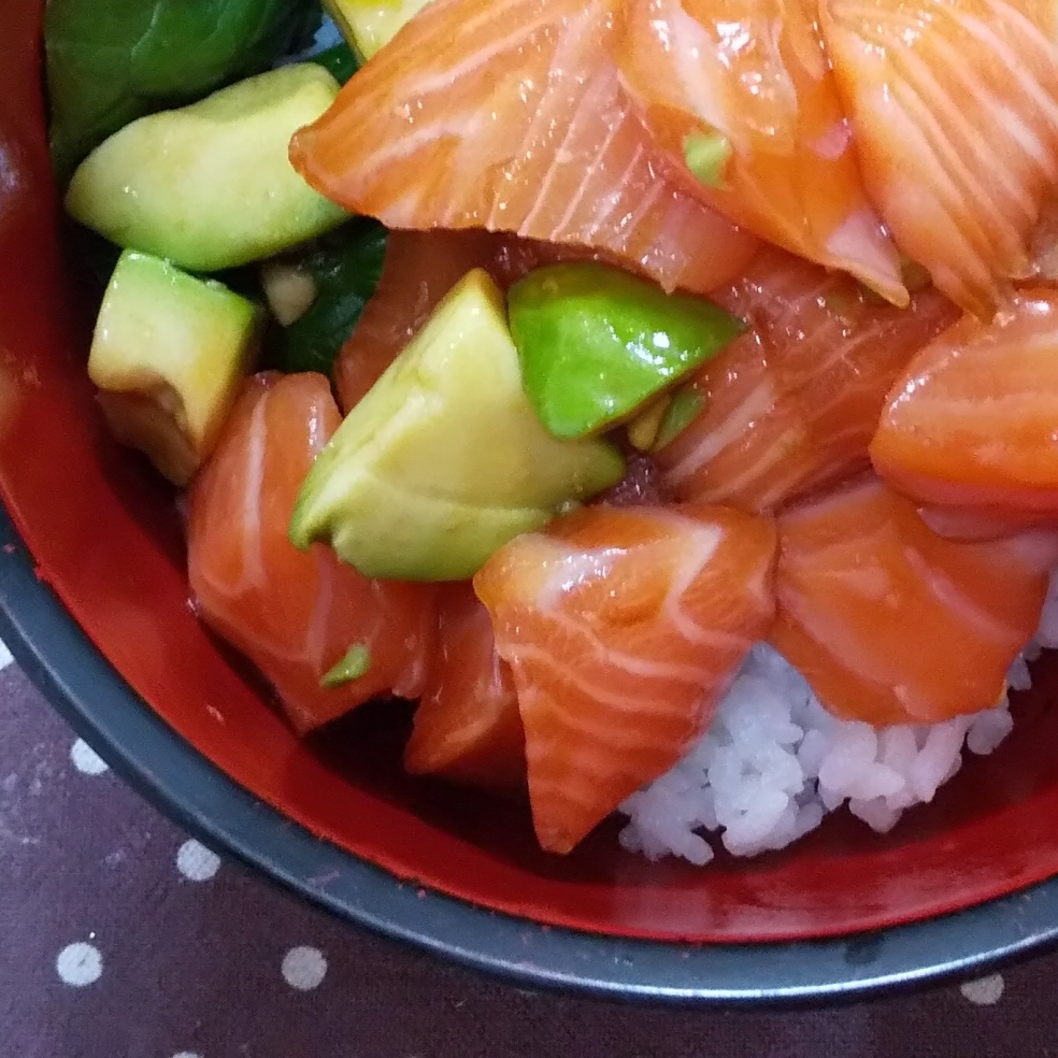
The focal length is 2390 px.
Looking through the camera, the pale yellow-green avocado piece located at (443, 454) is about 8.1 inches away.
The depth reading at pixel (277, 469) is 8.5 inches.
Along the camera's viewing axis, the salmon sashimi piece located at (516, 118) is 8.1 inches out.
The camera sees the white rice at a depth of 9.1 inches.
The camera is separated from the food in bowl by 8.1 inches.
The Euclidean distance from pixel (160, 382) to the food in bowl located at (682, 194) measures 2.1 inches.
